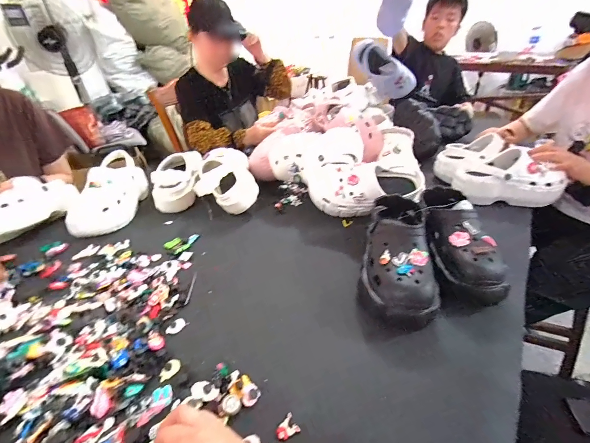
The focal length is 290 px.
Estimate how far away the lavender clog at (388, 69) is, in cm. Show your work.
Edges: (358, 42), (406, 96)
Real span across the line of sight ≈ 25.9 cm
Apparent span = √((406 - 358)² + (96 - 42)²) = 72 px
Distance = focal length × real span / apparent span = 290 × 25.9 / 72 = 104.3 cm
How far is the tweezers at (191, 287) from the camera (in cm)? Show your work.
Edges: (196, 272), (185, 306)
Real span across the line of sight ≈ 6.5 cm
Apparent span = √((196 - 185)² + (306 - 272)²) = 36 px
Distance = focal length × real span / apparent span = 290 × 6.5 / 36 = 52.4 cm
